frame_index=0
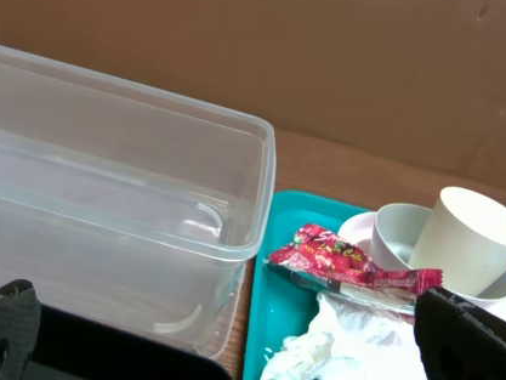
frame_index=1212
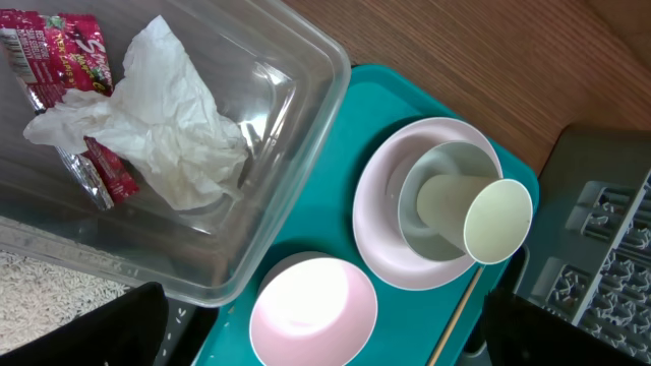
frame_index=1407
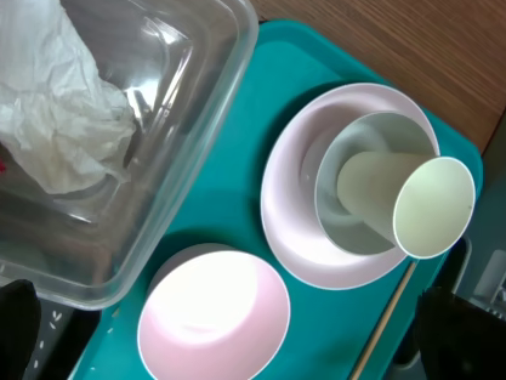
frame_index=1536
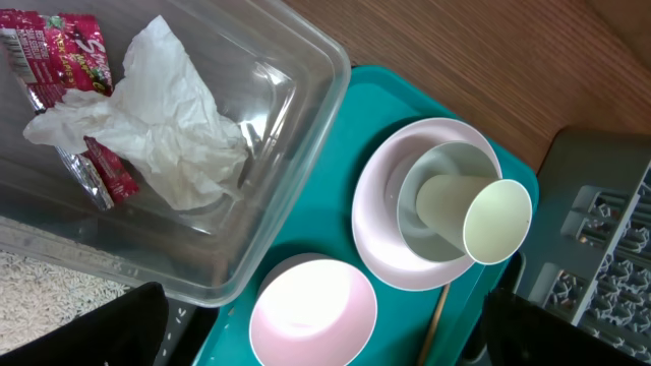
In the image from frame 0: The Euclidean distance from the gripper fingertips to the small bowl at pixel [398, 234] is 35.5 centimetres.
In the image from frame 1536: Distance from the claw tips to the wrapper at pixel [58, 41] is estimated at 25.0 centimetres.
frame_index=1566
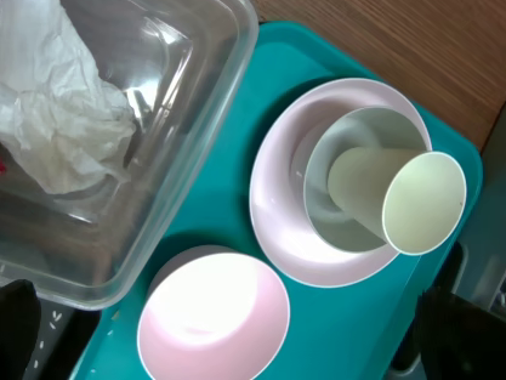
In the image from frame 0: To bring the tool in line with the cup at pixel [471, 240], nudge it right.
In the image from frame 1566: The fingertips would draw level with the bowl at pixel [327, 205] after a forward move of 22.9 centimetres.
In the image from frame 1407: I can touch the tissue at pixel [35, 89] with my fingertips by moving 11.9 centimetres to the left, 0.6 centimetres up and 16.6 centimetres forward.
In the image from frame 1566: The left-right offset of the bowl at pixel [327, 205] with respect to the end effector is 8.7 centimetres to the right.
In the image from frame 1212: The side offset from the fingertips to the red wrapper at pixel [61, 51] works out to 17.6 centimetres to the left.
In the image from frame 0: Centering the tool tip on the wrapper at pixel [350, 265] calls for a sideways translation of 9.9 centimetres to the right.
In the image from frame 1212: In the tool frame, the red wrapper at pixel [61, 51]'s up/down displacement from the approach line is 5.6 centimetres up.
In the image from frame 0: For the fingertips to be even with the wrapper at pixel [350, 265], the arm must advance 18.2 centimetres.
